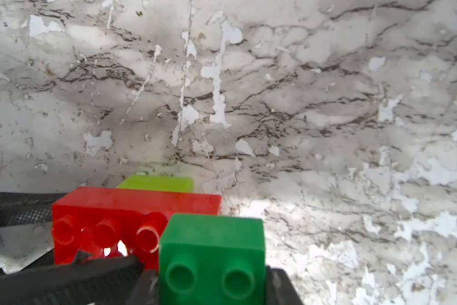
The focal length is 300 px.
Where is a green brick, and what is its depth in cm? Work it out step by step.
Position in the image: (211, 255)
Edge pixels: (159, 281), (264, 286)
Span in pixels = sqrt((264 - 159)**2 + (286 - 281)**2) = 105 px
True span ~ 3.0 cm
Depth = focal length * true span / span in pixels = 300 * 3.0 / 105 = 8.6 cm
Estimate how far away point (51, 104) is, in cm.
15.2
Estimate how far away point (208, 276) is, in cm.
8.5
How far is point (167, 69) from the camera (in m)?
0.141
